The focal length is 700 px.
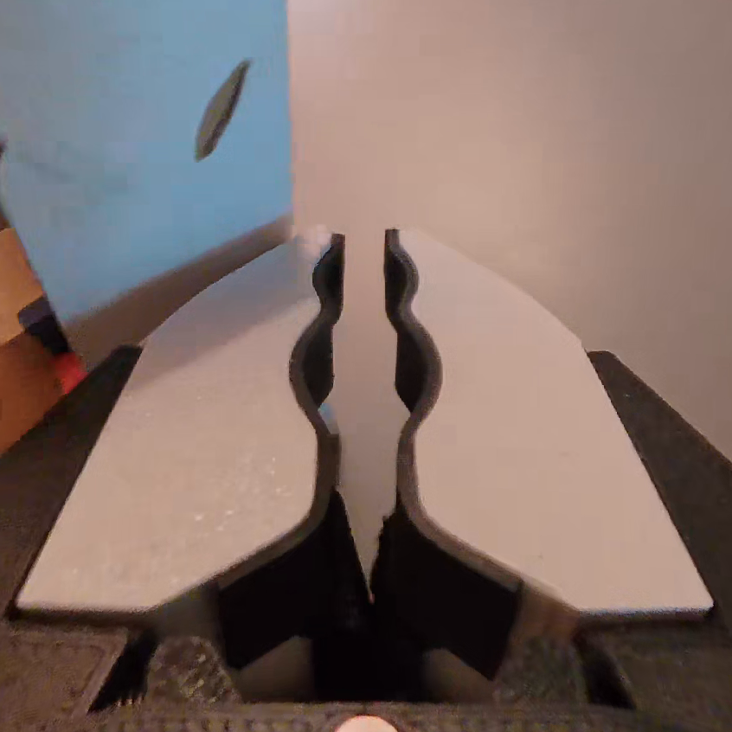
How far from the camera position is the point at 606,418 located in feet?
0.284

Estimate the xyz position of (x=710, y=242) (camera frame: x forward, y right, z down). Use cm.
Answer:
(22.4, 11.3, -4.2)

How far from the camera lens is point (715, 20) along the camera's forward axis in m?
0.260

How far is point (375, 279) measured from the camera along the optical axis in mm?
234

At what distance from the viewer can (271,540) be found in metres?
0.072

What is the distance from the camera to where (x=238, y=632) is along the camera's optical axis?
0.073m

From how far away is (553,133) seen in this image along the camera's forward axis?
0.817 ft

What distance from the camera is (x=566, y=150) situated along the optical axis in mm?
245

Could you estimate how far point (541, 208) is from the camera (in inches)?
9.32

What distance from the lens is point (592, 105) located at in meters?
0.251
